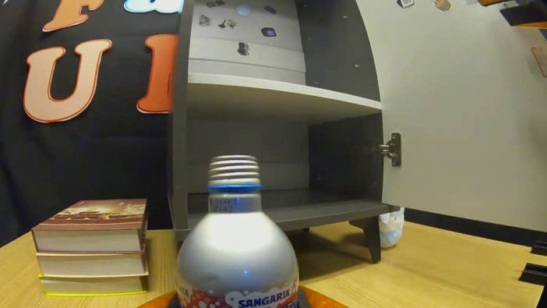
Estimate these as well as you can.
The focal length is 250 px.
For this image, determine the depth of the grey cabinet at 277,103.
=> The camera is 406 millimeters from the grey cabinet at 277,103.
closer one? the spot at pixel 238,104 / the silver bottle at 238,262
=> That would be the silver bottle at 238,262.
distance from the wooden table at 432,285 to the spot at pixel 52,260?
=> Looks like 621 millimeters.
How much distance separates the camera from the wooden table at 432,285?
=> About 310 millimeters.
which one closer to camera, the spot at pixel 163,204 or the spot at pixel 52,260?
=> The closer one is the spot at pixel 52,260.
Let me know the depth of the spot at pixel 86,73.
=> 566 millimeters from the camera.
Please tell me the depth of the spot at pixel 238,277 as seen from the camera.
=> Its depth is about 82 millimeters.
